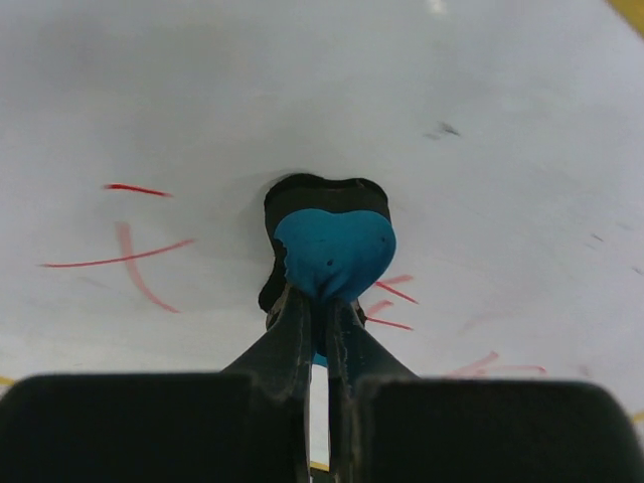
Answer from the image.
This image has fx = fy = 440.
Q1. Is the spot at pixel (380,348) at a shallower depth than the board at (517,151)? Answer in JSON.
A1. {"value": true}

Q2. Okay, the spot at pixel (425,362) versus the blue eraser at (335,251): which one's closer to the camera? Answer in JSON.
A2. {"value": "blue eraser at (335,251)"}

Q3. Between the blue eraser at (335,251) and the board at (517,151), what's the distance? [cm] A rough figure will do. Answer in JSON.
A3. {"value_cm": 6}

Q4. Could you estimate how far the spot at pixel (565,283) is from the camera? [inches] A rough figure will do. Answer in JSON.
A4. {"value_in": 7}

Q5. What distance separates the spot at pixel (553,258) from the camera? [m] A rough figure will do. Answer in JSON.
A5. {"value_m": 0.16}

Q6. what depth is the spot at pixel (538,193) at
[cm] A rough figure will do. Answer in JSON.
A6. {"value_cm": 13}

